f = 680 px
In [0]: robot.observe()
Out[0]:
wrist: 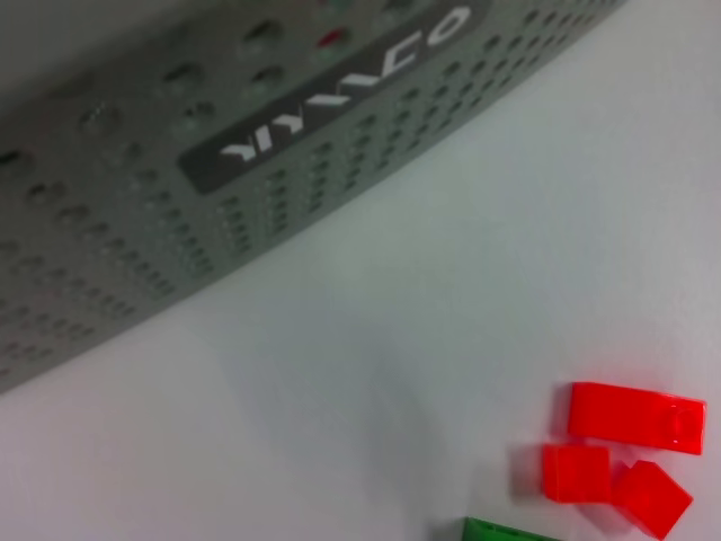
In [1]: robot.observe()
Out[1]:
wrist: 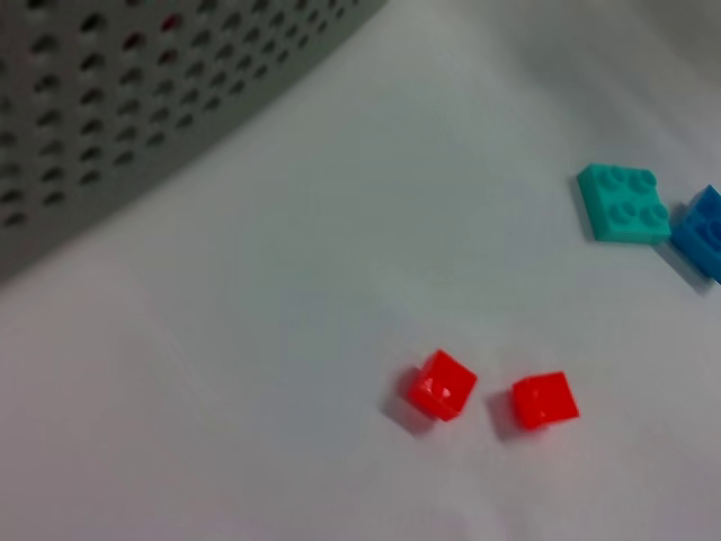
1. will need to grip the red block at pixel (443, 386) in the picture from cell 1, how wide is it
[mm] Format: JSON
{"estimate_mm": 18}
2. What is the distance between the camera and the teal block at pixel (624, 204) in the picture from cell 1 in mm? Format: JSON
{"estimate_mm": 277}
